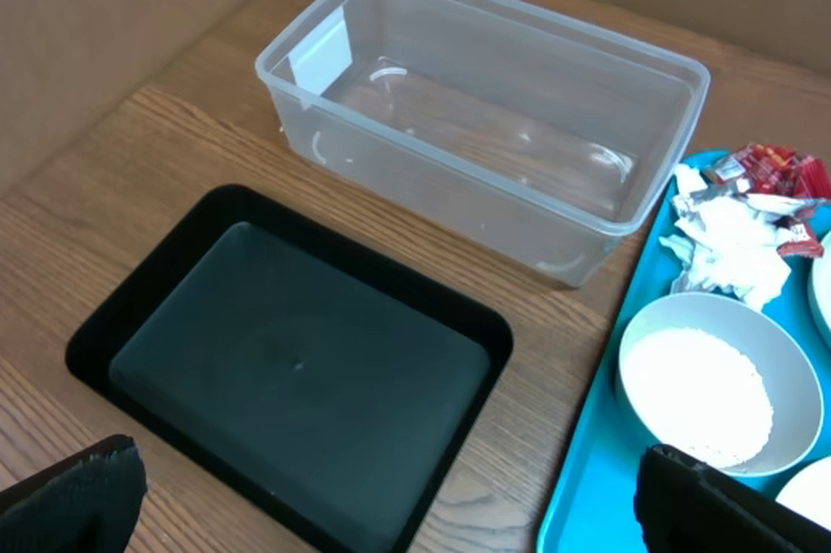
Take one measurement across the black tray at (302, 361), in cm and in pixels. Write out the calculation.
True span ≈ 27.1 cm
Opposite edges: (124, 281), (453, 456)
Span in pixels = √((453 − 124)² + (456 − 281)²) = 373 px
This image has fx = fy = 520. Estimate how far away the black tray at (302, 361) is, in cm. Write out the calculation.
Distance from the camera = focal length × true span / span in pixels = 520 × 27.1 / 373 = 37.8 cm
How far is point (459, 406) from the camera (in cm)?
37.0
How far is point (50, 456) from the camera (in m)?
0.365
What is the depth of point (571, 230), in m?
0.347
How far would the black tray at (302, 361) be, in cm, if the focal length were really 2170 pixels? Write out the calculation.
Distance from the camera = focal length × true span / span in pixels = 2170 × 27.1 / 373 = 157.7 cm
